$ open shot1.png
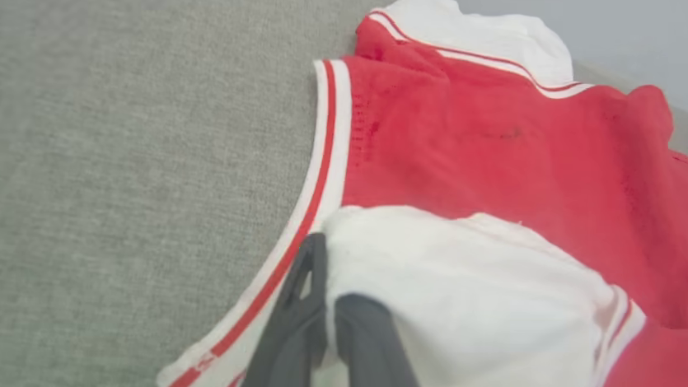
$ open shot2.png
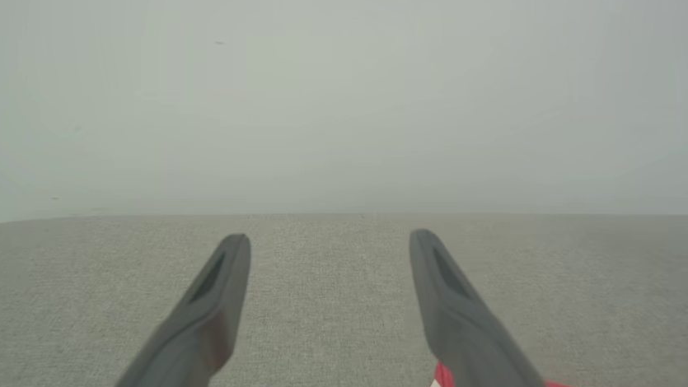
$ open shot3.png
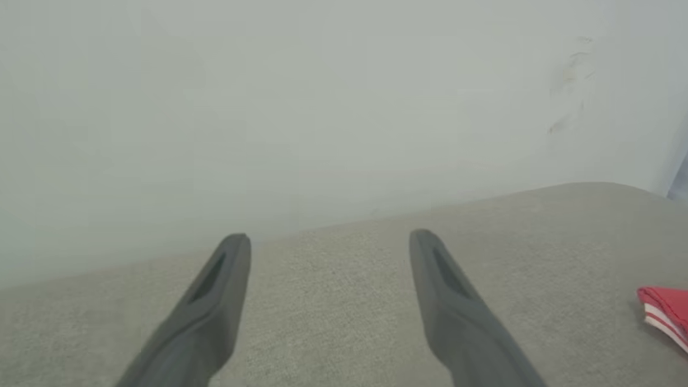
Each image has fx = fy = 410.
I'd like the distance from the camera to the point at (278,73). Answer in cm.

47.1 centimeters

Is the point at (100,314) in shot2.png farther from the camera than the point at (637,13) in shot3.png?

no

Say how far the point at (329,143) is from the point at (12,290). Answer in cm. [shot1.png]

11.5 centimeters

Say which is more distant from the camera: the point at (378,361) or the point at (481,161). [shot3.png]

the point at (481,161)

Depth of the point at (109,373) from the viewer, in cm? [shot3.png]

21.3 centimeters

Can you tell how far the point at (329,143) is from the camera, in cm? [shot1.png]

17.0 centimeters

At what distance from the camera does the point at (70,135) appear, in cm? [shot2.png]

57.5 centimeters

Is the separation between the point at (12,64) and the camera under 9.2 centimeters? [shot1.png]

no

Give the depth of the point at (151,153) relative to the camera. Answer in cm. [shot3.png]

44.5 centimeters

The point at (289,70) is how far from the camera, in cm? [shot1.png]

19.5 centimeters

